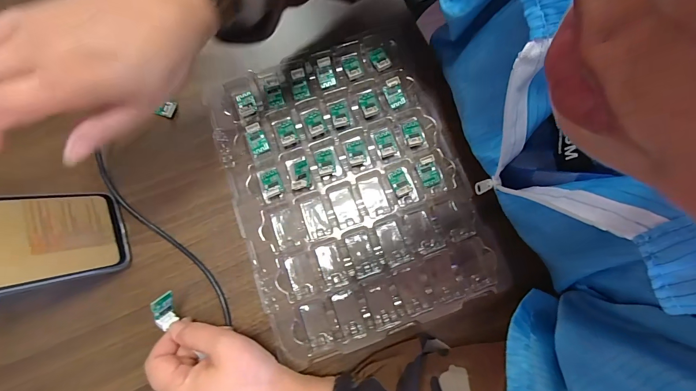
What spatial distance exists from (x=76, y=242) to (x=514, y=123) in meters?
0.35

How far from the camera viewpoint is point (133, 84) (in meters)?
0.19

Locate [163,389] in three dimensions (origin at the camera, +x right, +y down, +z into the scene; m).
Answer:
(-0.127, 0.134, 0.220)

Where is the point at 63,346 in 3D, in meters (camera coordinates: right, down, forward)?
(-0.253, 0.134, 0.284)

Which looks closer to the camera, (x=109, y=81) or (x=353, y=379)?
(x=109, y=81)

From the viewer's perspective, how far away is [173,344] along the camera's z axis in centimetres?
25.0

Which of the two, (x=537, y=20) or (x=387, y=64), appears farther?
(x=387, y=64)

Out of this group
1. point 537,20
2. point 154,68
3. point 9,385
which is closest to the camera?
point 537,20

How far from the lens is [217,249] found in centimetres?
30.2

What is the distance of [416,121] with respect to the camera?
1.053 ft

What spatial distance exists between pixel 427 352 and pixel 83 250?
0.30 meters

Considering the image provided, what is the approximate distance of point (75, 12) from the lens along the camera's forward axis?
17.9 centimetres

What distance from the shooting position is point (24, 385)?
27.8cm

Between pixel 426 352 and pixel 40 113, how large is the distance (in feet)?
1.01

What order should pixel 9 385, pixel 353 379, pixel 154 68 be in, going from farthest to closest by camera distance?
pixel 9 385, pixel 353 379, pixel 154 68

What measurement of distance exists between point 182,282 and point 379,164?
213mm

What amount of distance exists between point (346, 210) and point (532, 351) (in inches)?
9.04

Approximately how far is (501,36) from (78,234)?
1.204 feet

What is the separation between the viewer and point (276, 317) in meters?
0.29

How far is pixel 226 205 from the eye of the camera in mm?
311

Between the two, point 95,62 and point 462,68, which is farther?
point 462,68

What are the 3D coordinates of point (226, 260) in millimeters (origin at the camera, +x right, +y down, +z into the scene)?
(-114, 61, 300)

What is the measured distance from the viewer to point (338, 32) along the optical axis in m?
0.35
